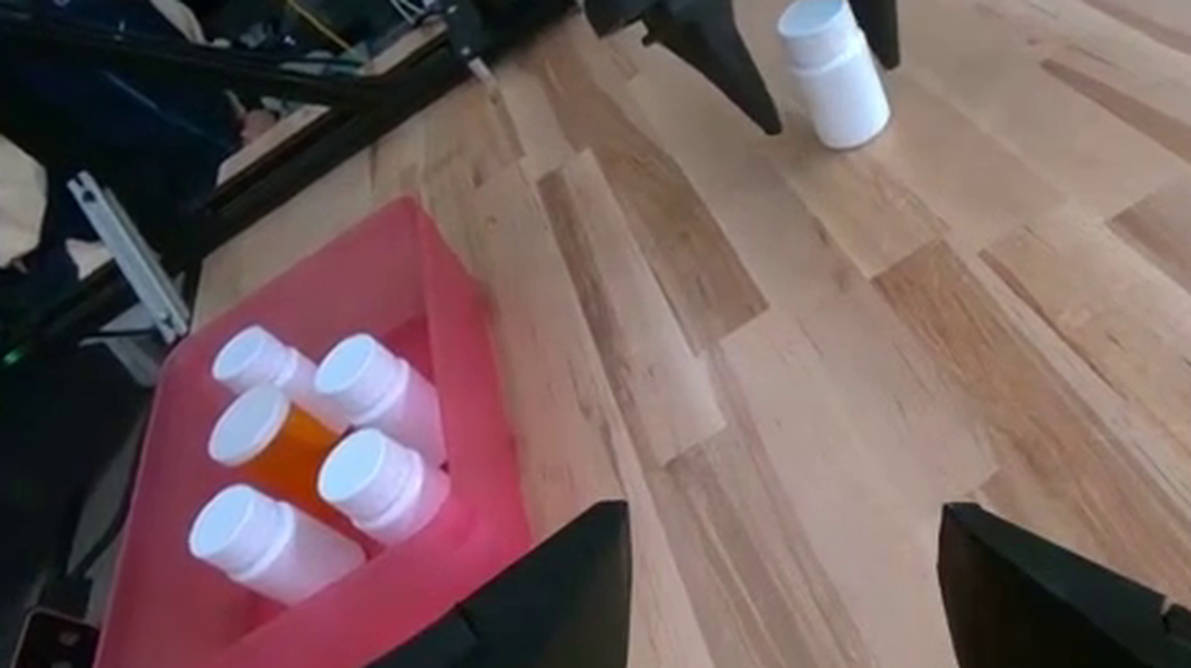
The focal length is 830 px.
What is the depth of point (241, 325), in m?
0.496
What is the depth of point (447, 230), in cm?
58.1
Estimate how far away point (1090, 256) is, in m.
0.336
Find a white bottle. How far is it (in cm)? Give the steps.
Pixel: (276, 551)
Opposite edges: (253, 588), (296, 510)
Apparent span = sqrt((296 - 253)^2 + (588 - 510)^2) = 89 px
Actual span ≈ 3.8 cm
Depth = focal length * actual span / apparent span = 830 * 3.8 / 89 = 35.4 cm
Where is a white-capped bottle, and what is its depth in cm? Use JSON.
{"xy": [258, 363], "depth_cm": 42.7}
